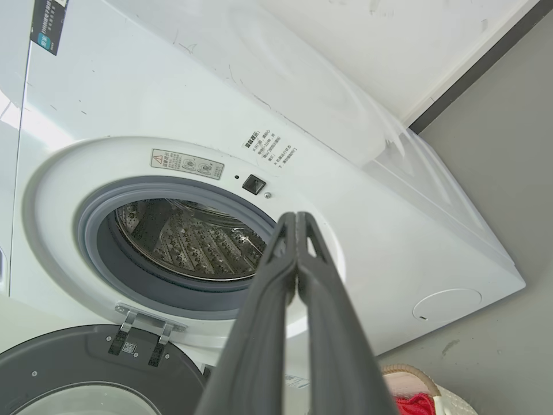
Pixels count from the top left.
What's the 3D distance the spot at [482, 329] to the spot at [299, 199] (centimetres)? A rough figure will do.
43
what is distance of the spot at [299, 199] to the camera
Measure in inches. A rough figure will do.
14
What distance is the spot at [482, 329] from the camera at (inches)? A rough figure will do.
19
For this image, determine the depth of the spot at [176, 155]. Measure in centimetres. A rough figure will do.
33
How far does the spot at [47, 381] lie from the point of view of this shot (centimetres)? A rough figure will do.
47
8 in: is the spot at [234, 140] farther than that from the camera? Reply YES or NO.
YES
